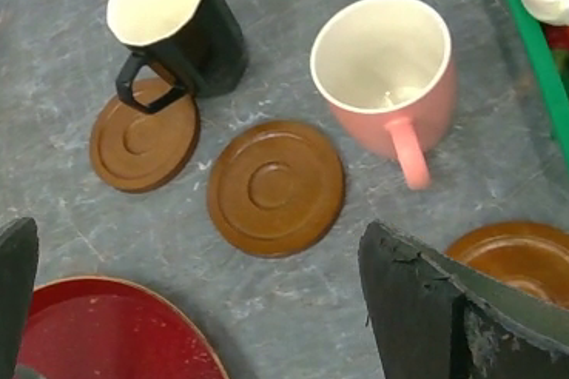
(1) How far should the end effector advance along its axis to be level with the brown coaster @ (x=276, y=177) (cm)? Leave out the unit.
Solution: 20.6
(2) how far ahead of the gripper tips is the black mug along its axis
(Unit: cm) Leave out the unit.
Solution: 27.8
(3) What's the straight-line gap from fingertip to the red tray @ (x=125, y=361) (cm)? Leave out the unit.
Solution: 34.8
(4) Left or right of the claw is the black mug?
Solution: left
